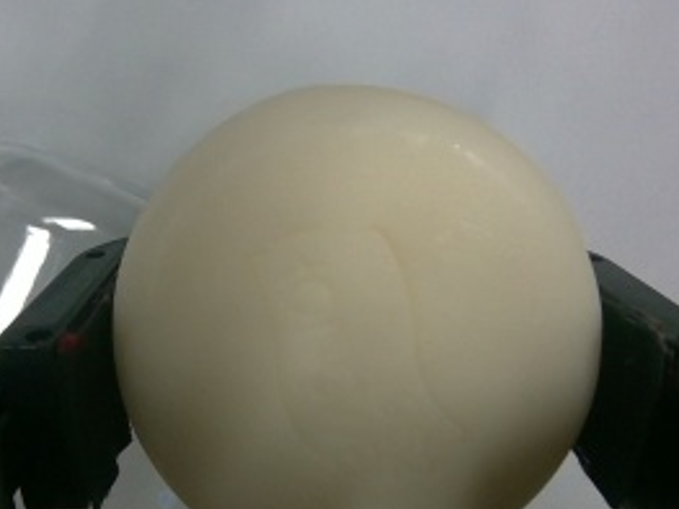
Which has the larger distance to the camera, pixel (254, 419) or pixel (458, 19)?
pixel (458, 19)
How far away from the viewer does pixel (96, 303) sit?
3.0in
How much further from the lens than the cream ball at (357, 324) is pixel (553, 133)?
3.2in
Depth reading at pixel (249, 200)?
2.7in
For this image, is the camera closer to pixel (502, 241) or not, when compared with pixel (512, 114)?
yes
